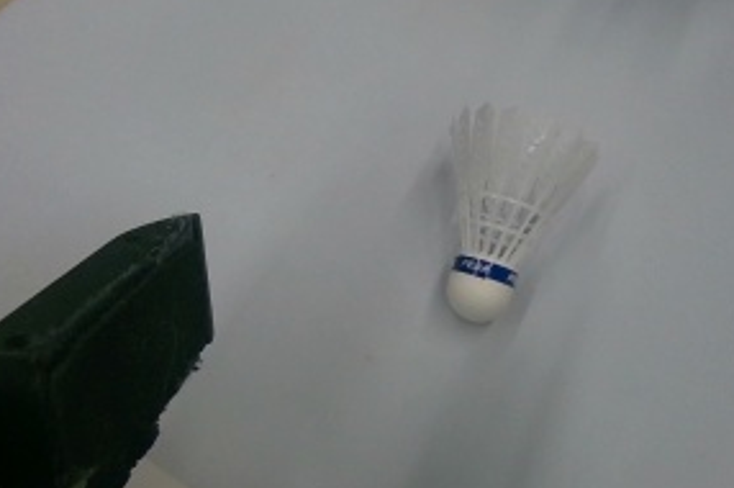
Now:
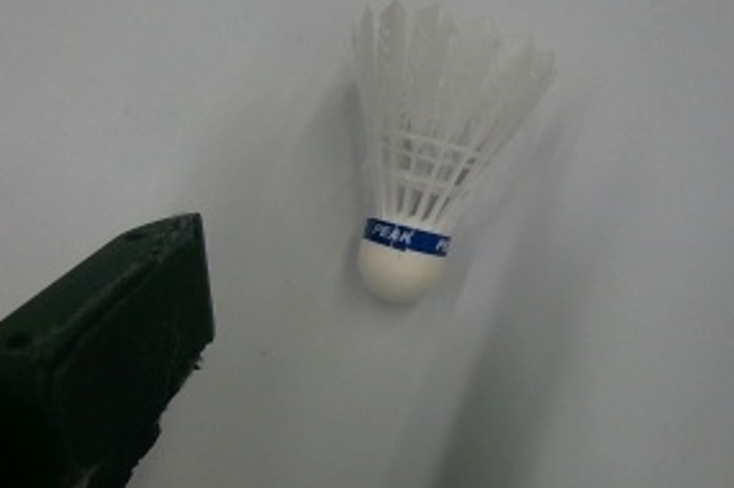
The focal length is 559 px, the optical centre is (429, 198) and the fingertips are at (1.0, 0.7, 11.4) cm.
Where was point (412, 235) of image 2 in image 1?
[490, 267]
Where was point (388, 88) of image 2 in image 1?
[477, 162]
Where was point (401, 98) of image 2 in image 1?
[487, 168]
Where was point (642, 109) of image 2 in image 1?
[667, 187]
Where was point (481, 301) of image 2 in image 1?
[539, 328]
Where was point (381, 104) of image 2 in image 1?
[471, 172]
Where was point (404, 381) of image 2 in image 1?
[477, 386]
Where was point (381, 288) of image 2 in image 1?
[463, 308]
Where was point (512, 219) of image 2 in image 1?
[564, 267]
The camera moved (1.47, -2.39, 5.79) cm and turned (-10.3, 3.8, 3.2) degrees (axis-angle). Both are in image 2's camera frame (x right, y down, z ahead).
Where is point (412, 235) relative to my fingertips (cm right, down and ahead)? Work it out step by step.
Same point in image 1: (490, 267)
Lens distortion: small
Corrected for the turn = (490, 267) rotated by (10.3, -3.8, -3.2) degrees = (453, 164)
Parallax in y = 164 − 235 = -71 px
Pixels from centre = 164 − 198 = -34 px
Depth = (focal length × move down − pixels from centre × move ahead) / parallax = (559 × (-2.39) − (-34) × 5.79) / (-71) = (-1336.01 − (-196.86)) / (-71) = -1139.15 / (-71) = 16.0 cm
Right of the camera = (x − centre x) × depth / focal length = (412 − 429) × 16.0 / 559 = -0.5 cm
Down from the camera = (y − centre y) × depth / focal length = (235 − 198) × 16.0 / 559 = 1.1 cm
Offset = (right, down, depth) − fingertips = (-0.5, 1.1, 16.0) − (1.0, 0.7, 11.4) = (-1.5, 0.4, 4.6) cm
Would closing now pinch that exact spot? no
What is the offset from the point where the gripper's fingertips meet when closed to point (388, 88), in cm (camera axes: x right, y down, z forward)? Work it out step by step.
Same point in image 1: (477, 162)
Lens distortion: small
Corrected for the turn = (477, 162) rotated by (10.3, -3.8, -3.2) degrees = (436, 57)
Parallax in x = 436 − 388 = 48 px
Pixels from centre = 436 − 429 = 7 px
Depth = (focal length × move right − pixels from centre × move ahead) / parallax = (559 × 1.47 − 7 × 5.79) / 48 = (821.73 − 40.53) / 48 = 781.2 / 48 = 16.3 cm
Right of the camera = (x − centre x) × depth / focal length = (388 − 429) × 16.3 / 559 = -1.2 cm
Down from the camera = (y − centre y) × depth / focal length = (88 − 198) × 16.3 / 559 = -3.2 cm
Offset = (right, down, depth) − fingertips = (-1.2, -3.2, 16.3) − (1.0, 0.7, 11.4) = (-2.2, -3.9, 4.9) cm
Would closing now pinch that exact spot? no
